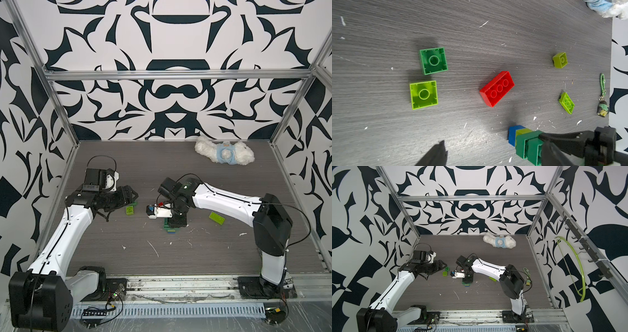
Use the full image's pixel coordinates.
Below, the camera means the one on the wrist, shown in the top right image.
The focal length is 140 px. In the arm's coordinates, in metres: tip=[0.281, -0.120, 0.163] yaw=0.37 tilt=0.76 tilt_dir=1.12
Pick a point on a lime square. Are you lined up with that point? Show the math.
Lime square: at (423, 94)
Spot straight below the gripper: (435, 109)
Offset right in the image ≈ -0.020 m
Offset up in the image ≈ 0.024 m
Image right, in the arm's axes = (cos(yaw), sin(yaw)) = (cos(0.37), sin(0.37)) = (0.932, 0.362)
Image up, in the arm's axes = (-sin(yaw), cos(yaw)) = (-0.362, 0.932)
Move = offset right × image right + offset up × image up = -0.020 × (0.932, 0.362) + 0.024 × (-0.362, 0.932) = (-0.027, 0.015) m
Target = tip + move = (0.281, -0.120) + (-0.027, 0.015) = (0.254, -0.105) m
Distance to move = √((-0.027)² + 0.015²) = 0.031 m
Lined up (within 0.02 m)? 0.031 ≥ 0.02, so no
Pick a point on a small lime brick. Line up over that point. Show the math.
Small lime brick: at (560, 59)
Spot straight below the gripper: (435, 109)
Offset right in the image ≈ 0.305 m
Offset up in the image ≈ 0.087 m
Image right, in the arm's axes = (cos(yaw), sin(yaw)) = (cos(0.37), sin(0.37)) = (0.932, 0.362)
Image up, in the arm's axes = (-sin(yaw), cos(yaw)) = (-0.362, 0.932)
Move = offset right × image right + offset up × image up = 0.305 × (0.932, 0.362) + 0.087 × (-0.362, 0.932) = (0.253, 0.191) m
Target = tip + move = (0.281, -0.120) + (0.253, 0.191) = (0.534, 0.071) m
Distance to move = √(0.253² + 0.191²) = 0.317 m
Lined up already (within 0.02 m)? 0.317 ≥ 0.02, so no
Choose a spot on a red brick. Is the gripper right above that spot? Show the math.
Red brick: at (497, 89)
Spot straight below the gripper: (435, 109)
Offset right in the image ≈ 0.101 m
Offset up in the image ≈ 0.025 m
Image right, in the arm's axes = (cos(yaw), sin(yaw)) = (cos(0.37), sin(0.37)) = (0.932, 0.362)
Image up, in the arm's axes = (-sin(yaw), cos(yaw)) = (-0.362, 0.932)
Move = offset right × image right + offset up × image up = 0.101 × (0.932, 0.362) + 0.025 × (-0.362, 0.932) = (0.085, 0.060) m
Target = tip + move = (0.281, -0.120) + (0.085, 0.060) = (0.366, -0.060) m
Distance to move = √(0.085² + 0.060²) = 0.104 m
Lined up (within 0.02 m)? 0.104 ≥ 0.02, so no
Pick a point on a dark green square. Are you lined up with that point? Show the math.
Dark green square: at (433, 61)
Spot straight below the gripper: (435, 109)
Offset right in the image ≈ -0.007 m
Offset up in the image ≈ 0.068 m
Image right, in the arm's axes = (cos(yaw), sin(yaw)) = (cos(0.37), sin(0.37)) = (0.932, 0.362)
Image up, in the arm's axes = (-sin(yaw), cos(yaw)) = (-0.362, 0.932)
Move = offset right × image right + offset up × image up = -0.007 × (0.932, 0.362) + 0.068 × (-0.362, 0.932) = (-0.031, 0.061) m
Target = tip + move = (0.281, -0.120) + (-0.031, 0.061) = (0.250, -0.059) m
Distance to move = √((-0.031)² + 0.061²) = 0.068 m
Lined up (within 0.02 m)? 0.068 ≥ 0.02, so no
